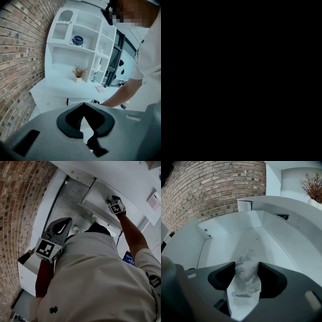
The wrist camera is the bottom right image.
Any idea how far the open white drawer at pixel (225, 229) is from the crumpled wad at pixel (244, 279)?
Options: 18 cm | 9 cm | 4 cm
Answer: 18 cm
Estimate depth: the open white drawer at pixel (225, 229).
Options: 2 cm | 4 cm | 19 cm | 9 cm
Answer: 19 cm
Tell which is farther away: the spot at pixel (205, 248) or the crumpled wad at pixel (244, 279).
Options: the crumpled wad at pixel (244, 279) | the spot at pixel (205, 248)
Answer: the spot at pixel (205, 248)
Which is closest to the camera between the spot at pixel (217, 229) and the spot at pixel (218, 210)?
Options: the spot at pixel (217, 229) | the spot at pixel (218, 210)
Answer: the spot at pixel (217, 229)
